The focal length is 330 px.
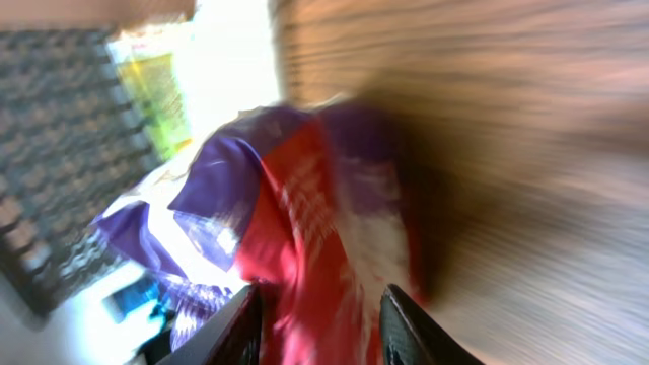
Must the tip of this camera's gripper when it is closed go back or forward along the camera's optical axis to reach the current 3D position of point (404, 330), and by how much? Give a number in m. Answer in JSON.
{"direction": "back", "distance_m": 0.023}

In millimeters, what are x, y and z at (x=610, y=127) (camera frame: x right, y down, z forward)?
(76, -14, 86)

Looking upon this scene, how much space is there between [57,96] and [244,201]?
470 mm

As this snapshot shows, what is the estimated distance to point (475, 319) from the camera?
15.1 cm

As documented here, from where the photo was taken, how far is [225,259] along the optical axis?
98mm

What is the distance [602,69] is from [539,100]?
1.6 cm

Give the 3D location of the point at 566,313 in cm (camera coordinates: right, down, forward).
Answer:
(8.7, 4.7, 11.5)

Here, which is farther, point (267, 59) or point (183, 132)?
point (183, 132)

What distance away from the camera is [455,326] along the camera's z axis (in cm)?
16.3

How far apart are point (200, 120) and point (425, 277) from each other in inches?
8.59

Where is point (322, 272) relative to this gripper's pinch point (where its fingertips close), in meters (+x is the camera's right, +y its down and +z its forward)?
(0.001, -0.006, 0.009)

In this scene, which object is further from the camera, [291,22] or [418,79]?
[291,22]

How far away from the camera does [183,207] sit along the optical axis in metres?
0.103

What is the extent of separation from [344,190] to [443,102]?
0.049m

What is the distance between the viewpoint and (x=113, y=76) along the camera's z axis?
46.2 centimetres

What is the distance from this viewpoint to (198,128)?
285mm

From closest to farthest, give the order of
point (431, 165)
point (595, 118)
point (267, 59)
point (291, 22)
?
point (595, 118) < point (431, 165) < point (291, 22) < point (267, 59)

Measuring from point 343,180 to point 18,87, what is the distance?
480mm

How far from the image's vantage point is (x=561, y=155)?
0.320 ft

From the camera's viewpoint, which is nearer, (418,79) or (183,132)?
(418,79)

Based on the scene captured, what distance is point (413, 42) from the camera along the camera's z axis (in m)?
0.122

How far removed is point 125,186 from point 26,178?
11.5cm

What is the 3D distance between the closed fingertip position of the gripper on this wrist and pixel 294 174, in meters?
0.039

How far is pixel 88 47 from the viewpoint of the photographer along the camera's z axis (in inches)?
17.27

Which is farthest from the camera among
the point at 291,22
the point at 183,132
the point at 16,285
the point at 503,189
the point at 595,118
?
the point at 16,285

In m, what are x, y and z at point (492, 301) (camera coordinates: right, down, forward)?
(0.073, 0.051, 0.139)

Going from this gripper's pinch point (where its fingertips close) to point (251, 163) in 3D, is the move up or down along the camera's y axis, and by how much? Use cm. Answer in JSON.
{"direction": "up", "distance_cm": 4.0}
